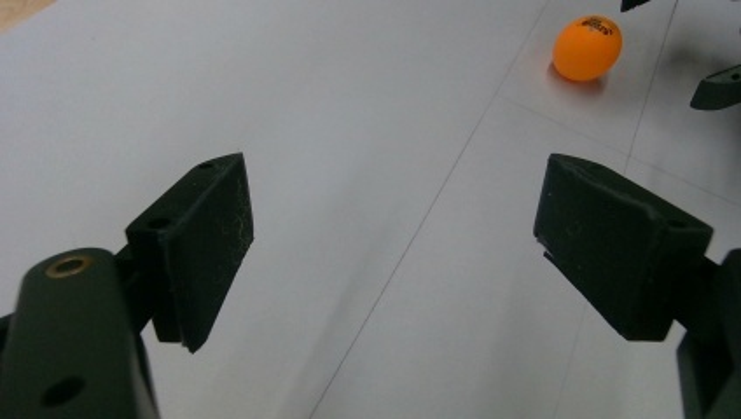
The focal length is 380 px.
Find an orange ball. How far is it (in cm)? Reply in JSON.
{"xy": [588, 48], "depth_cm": 23.6}
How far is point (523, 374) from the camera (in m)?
0.170
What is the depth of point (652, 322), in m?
0.068
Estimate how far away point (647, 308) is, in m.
0.067
